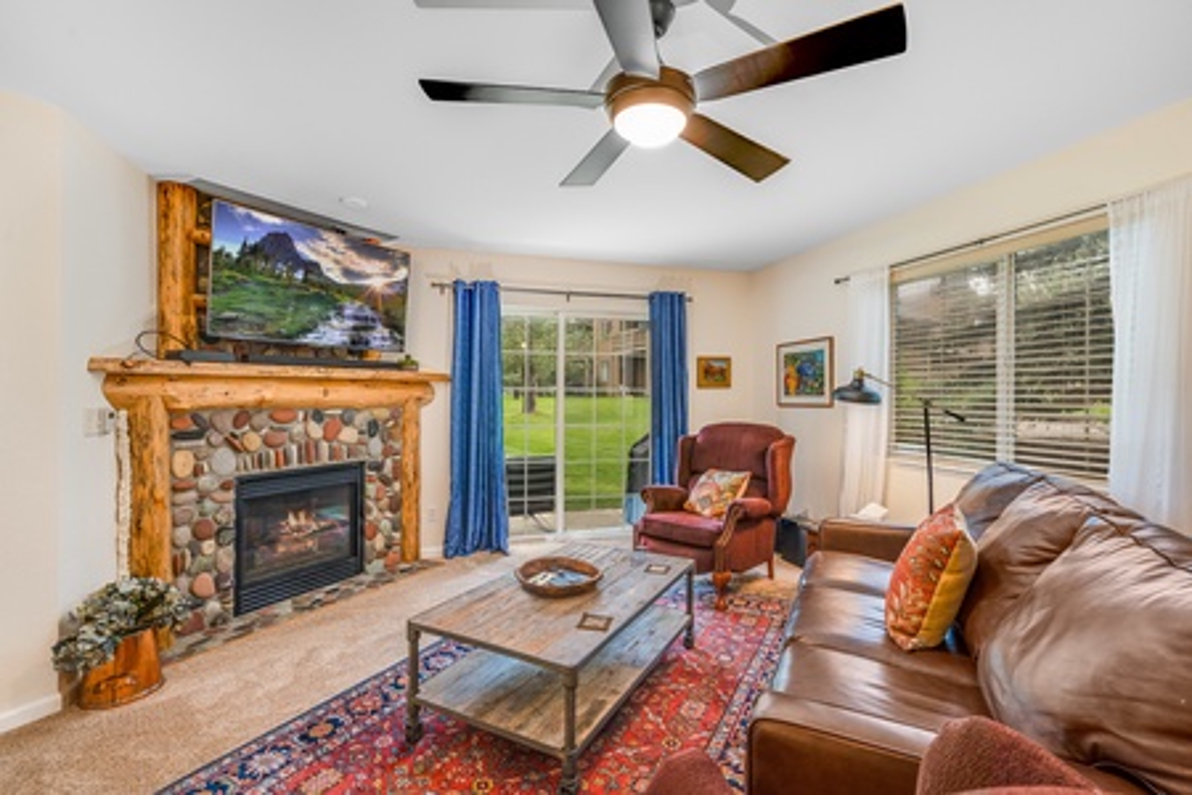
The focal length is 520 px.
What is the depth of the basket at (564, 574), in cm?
223.9
